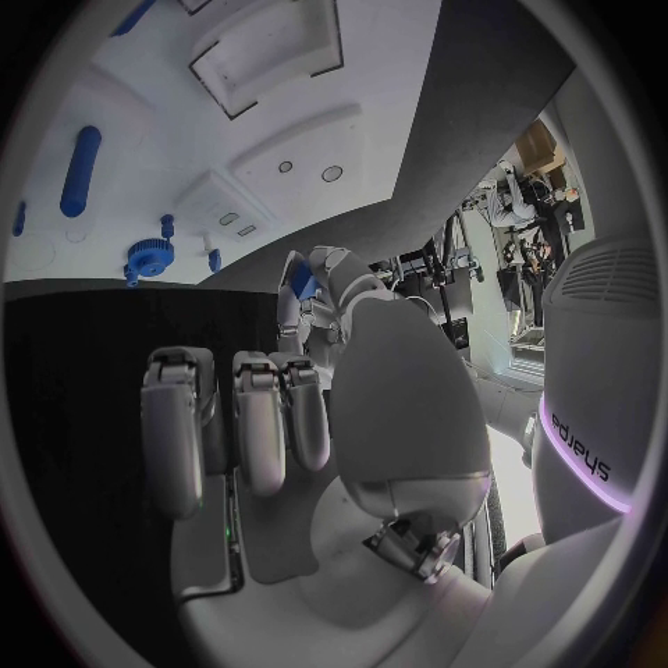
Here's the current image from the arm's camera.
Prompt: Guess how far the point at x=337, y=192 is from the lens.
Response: Roughly 20.2 centimetres from the viewpoint.

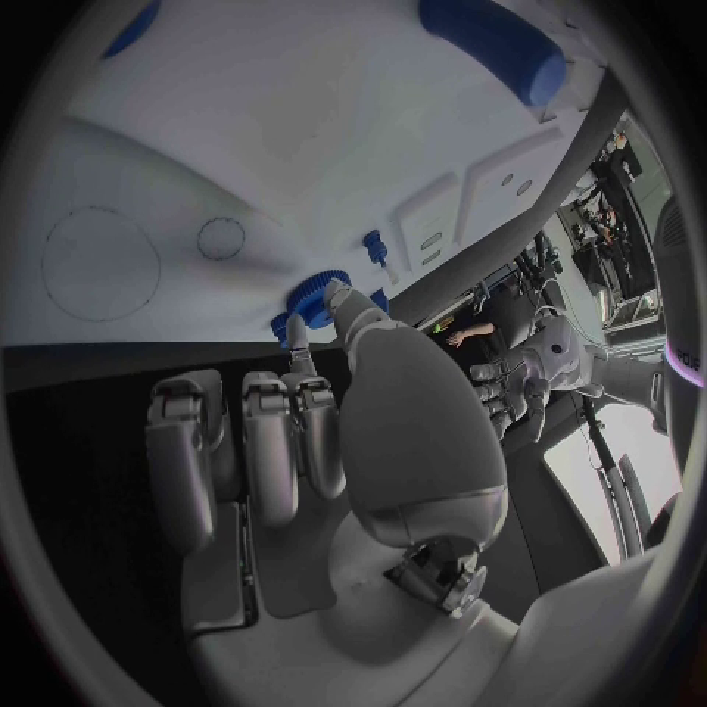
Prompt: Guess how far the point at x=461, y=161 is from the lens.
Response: Roughly 9.6 centimetres from the viewpoint.

